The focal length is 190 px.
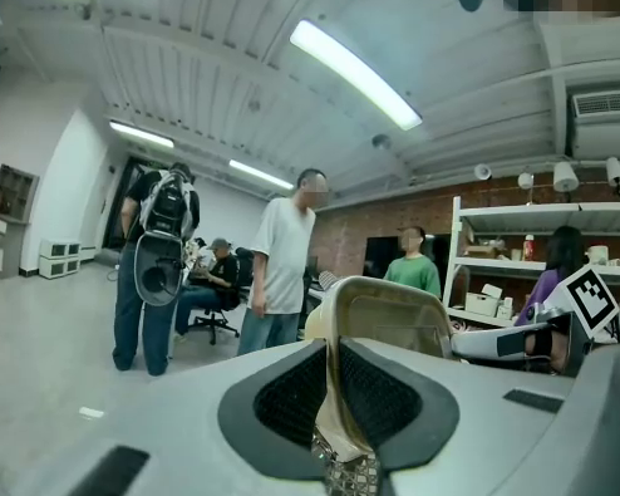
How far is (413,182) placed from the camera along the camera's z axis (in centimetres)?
253.0

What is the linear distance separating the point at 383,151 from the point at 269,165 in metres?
2.229

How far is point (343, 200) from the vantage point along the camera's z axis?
3858 mm

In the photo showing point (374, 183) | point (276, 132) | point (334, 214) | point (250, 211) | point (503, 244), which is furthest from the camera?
point (250, 211)

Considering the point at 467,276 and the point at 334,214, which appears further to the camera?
the point at 334,214

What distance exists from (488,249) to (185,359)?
286.5cm

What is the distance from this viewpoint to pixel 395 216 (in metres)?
2.743

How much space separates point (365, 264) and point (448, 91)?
2.183 metres

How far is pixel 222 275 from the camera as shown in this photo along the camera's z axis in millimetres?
2175

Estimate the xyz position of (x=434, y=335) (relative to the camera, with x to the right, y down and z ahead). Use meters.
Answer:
(0.135, 0.098, 0.172)

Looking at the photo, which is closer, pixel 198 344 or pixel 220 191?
pixel 198 344

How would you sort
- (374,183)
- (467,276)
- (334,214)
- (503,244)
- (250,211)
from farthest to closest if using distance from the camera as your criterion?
(250,211)
(334,214)
(374,183)
(467,276)
(503,244)

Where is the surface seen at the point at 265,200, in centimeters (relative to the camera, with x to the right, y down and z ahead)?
(-119.7, -126.8, 495.4)

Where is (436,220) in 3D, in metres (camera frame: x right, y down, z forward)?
(1.660, -0.366, 2.187)

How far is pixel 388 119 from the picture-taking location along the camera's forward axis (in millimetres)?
1796

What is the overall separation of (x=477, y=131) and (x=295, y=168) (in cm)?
304.9

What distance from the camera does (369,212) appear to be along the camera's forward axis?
3230 millimetres

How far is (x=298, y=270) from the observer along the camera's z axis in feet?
4.085

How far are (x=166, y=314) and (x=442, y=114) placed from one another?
306.0 cm

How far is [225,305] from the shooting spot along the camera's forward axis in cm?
219.1

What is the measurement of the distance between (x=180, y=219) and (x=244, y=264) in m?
1.414

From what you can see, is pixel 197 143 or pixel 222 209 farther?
pixel 222 209

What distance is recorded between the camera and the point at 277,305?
1.158 meters
